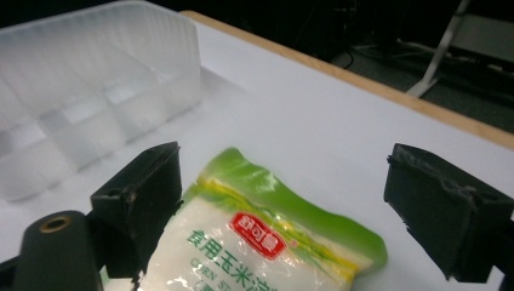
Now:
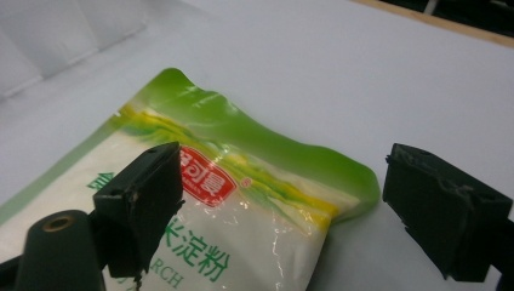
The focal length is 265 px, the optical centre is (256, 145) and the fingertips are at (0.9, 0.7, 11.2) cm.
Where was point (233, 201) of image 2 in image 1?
[285, 257]
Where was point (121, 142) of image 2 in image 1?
[202, 206]
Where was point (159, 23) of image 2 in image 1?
[211, 99]
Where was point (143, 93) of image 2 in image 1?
[210, 166]
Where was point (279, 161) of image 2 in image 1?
[314, 227]
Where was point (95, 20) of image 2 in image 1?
[169, 100]
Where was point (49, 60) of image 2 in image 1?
[133, 130]
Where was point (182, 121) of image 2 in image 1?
[241, 190]
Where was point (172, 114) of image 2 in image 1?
[233, 184]
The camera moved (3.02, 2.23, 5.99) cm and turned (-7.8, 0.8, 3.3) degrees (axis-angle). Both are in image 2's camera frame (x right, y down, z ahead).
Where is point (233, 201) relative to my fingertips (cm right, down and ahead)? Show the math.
In image 1: (285, 257)
Lens distortion: small
Without the rotation = (285, 257) rotated by (7.8, -0.8, -3.3) degrees = (285, 215)
Parallax in x = 285 − 233 = 52 px
Pixels from centre = 285 − 256 = 29 px
Depth = (focal length × move right − pixels from centre × move ahead) / parallax = (265 × 3.02 − 29 × 5.99) / 52 = (800.3 − 173.71) / 52 = 626.59 / 52 = 12.0 cm
Right of the camera = (x − centre x) × depth / focal length = (233 − 256) × 12.0 / 265 = -1.0 cm
Down from the camera = (y − centre y) × depth / focal length = (201 − 145) × 12.0 / 265 = 2.5 cm
Offset = (right, down, depth) − fingertips = (-1.0, 2.5, 12.0) − (0.9, 0.7, 11.2) = (-1.9, 1.8, 0.8) cm
Between the fingers? no
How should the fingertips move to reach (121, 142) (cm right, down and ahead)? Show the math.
In image 1: (202, 206)
Lens distortion: small
Without the rotation = (202, 206) rotated by (7.8, -0.8, -3.3) degrees = (202, 172)
Parallax in x = 202 − 121 = 81 px
Pixels from centre = 202 − 256 = -54 px
Depth = (focal length × move right − pixels from centre × move ahead) / parallax = (265 × 3.02 − (-54) × 5.99) / 81 = (800.3 − (-323.46)) / 81 = 1123.76 / 81 = 13.9 cm
Right of the camera = (x − centre x) × depth / focal length = (121 − 256) × 13.9 / 265 = -7.1 cm
Down from the camera = (y − centre y) × depth / focal length = (142 − 145) × 13.9 / 265 = -0.2 cm
Offset = (right, down, depth) − fingertips = (-7.1, -0.2, 13.9) − (0.9, 0.7, 11.2) = (-8.0, -0.9, 2.7) cm
Between the fingers? no
